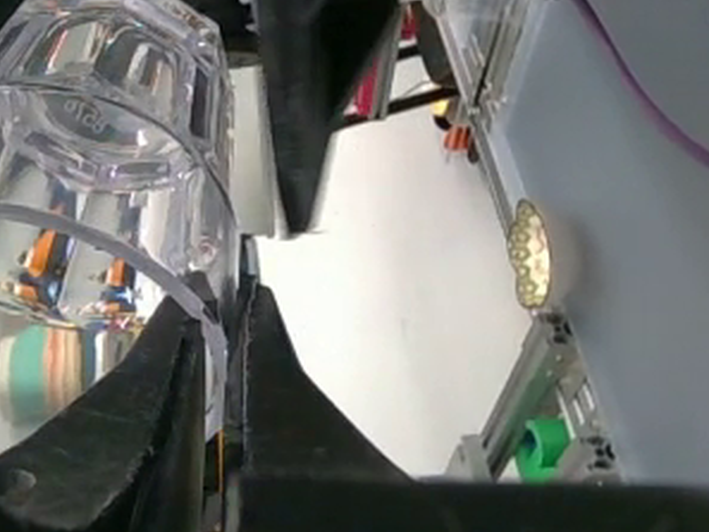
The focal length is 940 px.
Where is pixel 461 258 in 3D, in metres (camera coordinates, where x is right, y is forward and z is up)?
(0.293, 2.672, 0.025)

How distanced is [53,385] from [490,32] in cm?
95.5

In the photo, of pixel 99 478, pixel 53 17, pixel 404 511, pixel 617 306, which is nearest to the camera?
pixel 404 511

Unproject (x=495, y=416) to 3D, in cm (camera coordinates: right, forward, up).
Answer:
(14.8, 104.4, -15.9)

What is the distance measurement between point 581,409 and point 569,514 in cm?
86.8

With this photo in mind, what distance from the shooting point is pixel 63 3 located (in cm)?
15.5

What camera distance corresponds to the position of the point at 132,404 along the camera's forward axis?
91mm

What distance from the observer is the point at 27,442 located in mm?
79

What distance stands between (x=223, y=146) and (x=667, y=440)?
0.65m

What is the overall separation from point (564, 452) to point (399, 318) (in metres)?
1.67

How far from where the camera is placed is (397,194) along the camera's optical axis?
9.129 feet

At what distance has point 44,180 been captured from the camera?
4.81 inches

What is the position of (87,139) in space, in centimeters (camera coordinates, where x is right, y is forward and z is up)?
(-3.8, 13.1, 1.8)

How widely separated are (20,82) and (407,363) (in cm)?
235.7

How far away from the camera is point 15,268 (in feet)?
0.51

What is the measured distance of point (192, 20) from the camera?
16.5 cm

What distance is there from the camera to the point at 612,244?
0.79 m

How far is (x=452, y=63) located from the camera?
1.19 m

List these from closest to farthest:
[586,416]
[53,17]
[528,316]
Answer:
[53,17]
[586,416]
[528,316]

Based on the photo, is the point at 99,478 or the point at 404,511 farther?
the point at 99,478

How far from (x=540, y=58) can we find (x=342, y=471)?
0.88 meters

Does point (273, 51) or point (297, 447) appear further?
point (273, 51)

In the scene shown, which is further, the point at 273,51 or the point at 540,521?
the point at 273,51
